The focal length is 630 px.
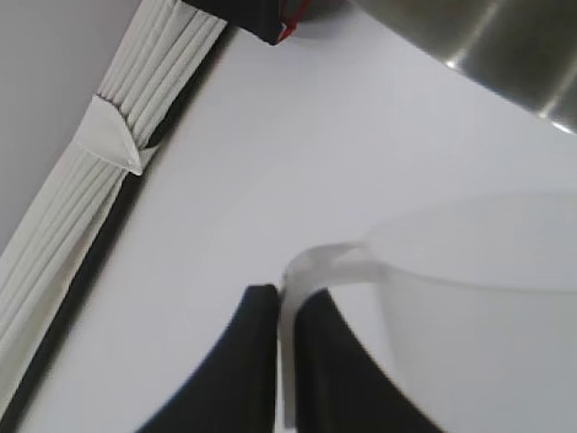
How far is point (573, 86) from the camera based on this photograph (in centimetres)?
22.4

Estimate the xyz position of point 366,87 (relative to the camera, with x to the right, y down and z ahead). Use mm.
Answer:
(98, -163, 793)

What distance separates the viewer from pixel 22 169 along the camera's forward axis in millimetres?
1012

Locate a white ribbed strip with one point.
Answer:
[70,266]

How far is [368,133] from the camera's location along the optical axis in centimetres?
74.5

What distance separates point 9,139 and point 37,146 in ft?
0.146

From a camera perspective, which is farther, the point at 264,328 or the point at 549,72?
the point at 549,72

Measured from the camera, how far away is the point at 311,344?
0.097m

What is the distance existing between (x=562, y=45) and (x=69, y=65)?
89.5 cm

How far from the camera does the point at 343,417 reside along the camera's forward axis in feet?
0.257

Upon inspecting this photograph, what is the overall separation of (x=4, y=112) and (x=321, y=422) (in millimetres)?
997

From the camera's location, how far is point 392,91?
0.750 m

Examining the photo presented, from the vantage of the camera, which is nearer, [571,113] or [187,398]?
[187,398]

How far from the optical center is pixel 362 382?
3.46 inches

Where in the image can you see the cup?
[523, 326]

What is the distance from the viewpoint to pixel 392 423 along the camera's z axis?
78 mm

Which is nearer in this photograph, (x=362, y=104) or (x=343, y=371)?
(x=343, y=371)

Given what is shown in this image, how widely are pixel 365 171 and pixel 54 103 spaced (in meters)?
0.549

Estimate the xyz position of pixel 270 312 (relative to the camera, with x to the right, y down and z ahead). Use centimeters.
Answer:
(-0.3, 1.6, 10.8)
